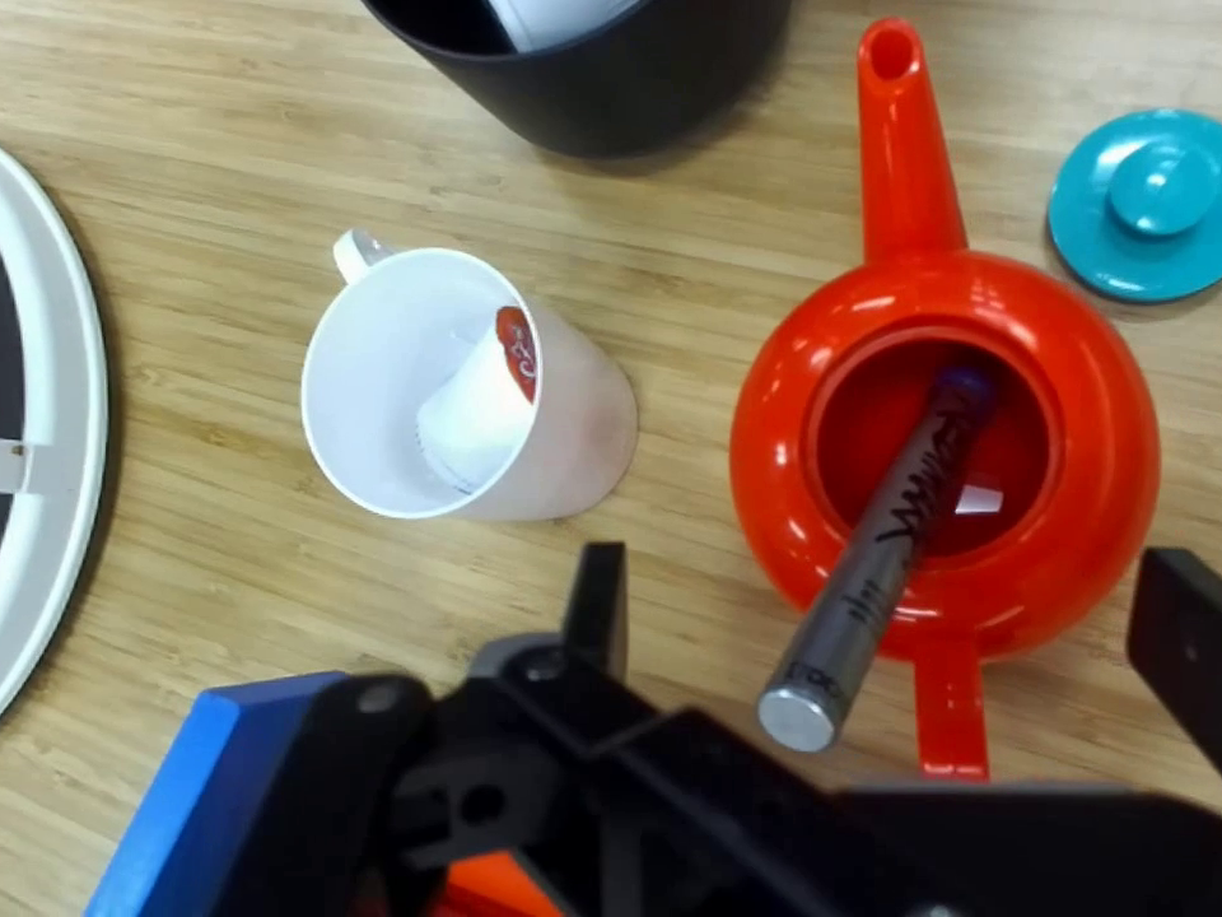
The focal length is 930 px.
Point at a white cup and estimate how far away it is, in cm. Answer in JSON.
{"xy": [402, 341], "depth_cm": 27.4}
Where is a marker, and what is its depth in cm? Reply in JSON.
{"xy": [816, 683], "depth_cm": 15.5}
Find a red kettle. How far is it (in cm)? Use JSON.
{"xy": [941, 303], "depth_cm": 21.1}
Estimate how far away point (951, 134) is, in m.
0.298
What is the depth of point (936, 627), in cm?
20.6
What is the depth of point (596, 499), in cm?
30.9
